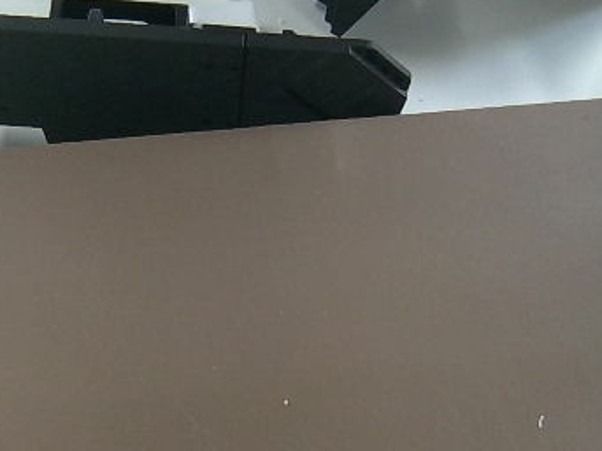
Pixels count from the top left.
Prompt: Looking at this photo, what's the depth of pixel (162,420)?
Response: About 45.2 centimetres.

Prompt: Need the farther of pixel (121,274) and pixel (151,109) from the camera.
Response: Pixel (151,109) is farther.

Prompt: Would you say pixel (585,223) sits under 100 centimetres away from the camera? Yes or no?
Response: yes

Prompt: the depth at pixel (176,385)?
Response: The camera is 46.1 centimetres from pixel (176,385).

Prompt: How far from the camera would you say pixel (157,169) is?
Response: 51.2 centimetres from the camera.

